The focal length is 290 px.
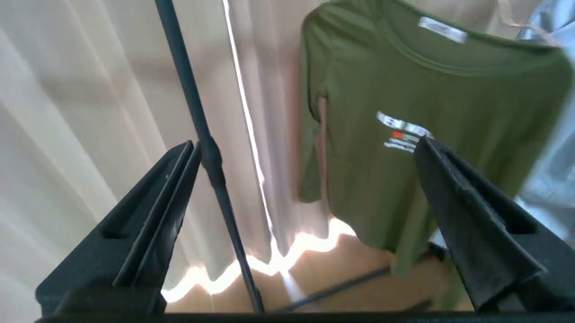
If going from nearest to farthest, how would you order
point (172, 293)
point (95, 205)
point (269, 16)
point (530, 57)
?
point (530, 57) < point (269, 16) < point (95, 205) < point (172, 293)

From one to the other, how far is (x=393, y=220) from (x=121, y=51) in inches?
23.98

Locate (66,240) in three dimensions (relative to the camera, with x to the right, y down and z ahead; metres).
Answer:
(-0.586, 0.210, 0.767)

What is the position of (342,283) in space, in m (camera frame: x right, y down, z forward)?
(0.199, 0.425, 1.012)

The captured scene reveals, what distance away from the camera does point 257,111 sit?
0.67 metres

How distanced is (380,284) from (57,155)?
1.01 metres

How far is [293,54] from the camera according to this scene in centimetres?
61.4

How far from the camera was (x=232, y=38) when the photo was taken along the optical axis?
55.5 centimetres

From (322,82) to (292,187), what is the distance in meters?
0.41

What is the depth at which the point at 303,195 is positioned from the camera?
0.75m

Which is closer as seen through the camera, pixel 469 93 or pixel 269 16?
pixel 469 93

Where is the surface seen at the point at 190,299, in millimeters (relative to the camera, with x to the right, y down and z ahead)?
(-336, 489, 1024)

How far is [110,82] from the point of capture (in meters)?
0.55

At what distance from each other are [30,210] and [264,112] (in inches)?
23.58

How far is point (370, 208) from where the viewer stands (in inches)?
23.85

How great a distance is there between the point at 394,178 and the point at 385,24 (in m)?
0.26

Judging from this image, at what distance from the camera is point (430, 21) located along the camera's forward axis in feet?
1.22

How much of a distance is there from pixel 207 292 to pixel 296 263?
336 mm

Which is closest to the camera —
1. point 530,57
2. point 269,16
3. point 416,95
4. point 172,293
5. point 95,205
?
point 530,57

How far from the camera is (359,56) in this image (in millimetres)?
440

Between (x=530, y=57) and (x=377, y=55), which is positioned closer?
(x=530, y=57)

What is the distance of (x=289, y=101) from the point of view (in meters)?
0.68
